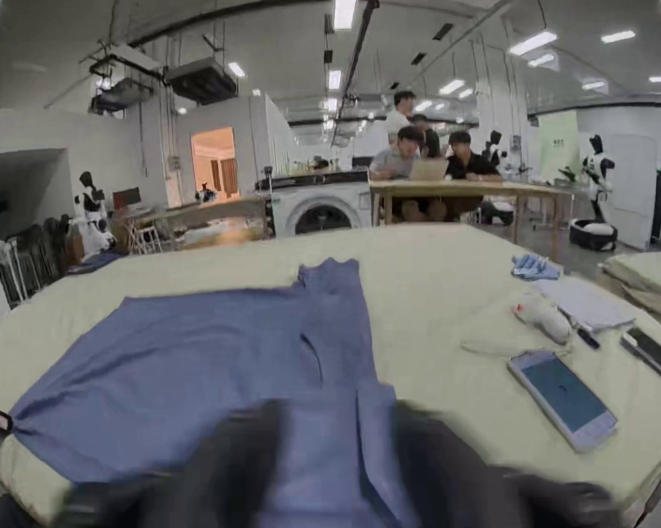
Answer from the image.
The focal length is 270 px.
What distance separates the spot at (x=316, y=368) from the spot at (x=364, y=120)? (Unit: mm) Roughly is fine.
Answer:
9066
So how far away from us is the spot at (x=307, y=522) in this picture? (Unit: mm) Roughly is fine.
Answer:
110
Measure the spot at (x=307, y=522) to the spot at (x=559, y=349), straight line. (Unit: mm) Roughly is fine.
Answer:
375
How far is the spot at (x=364, y=120) from where the picture was taken? (Unit: mm) Roughly is fine.
Answer:
7932
What distance is there between the spot at (x=360, y=214) and the spot at (x=182, y=269)? (Unit: mm) Roughly is fine.
Answer:
1083
quick q: the spot at (x=559, y=349) farther from cam than the spot at (x=165, y=266)? Reply YES or NO.
Answer:
NO
Estimate how far from the lens the spot at (x=360, y=214) is. (Unit: mm) Roughly is fine.
Answer:
1605
